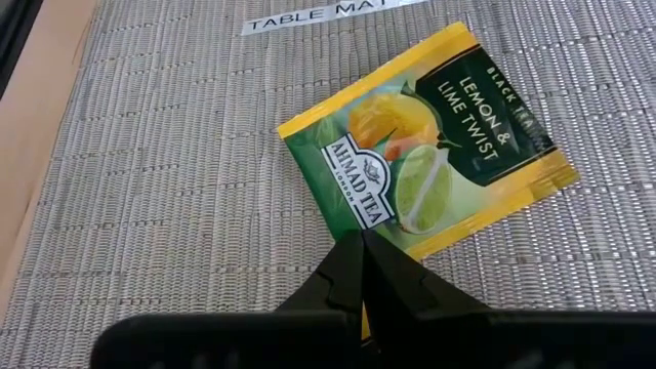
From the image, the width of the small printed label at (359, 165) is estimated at two centimetres.
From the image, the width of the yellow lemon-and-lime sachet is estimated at eight centimetres.
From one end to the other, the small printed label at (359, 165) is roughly four centimetres.
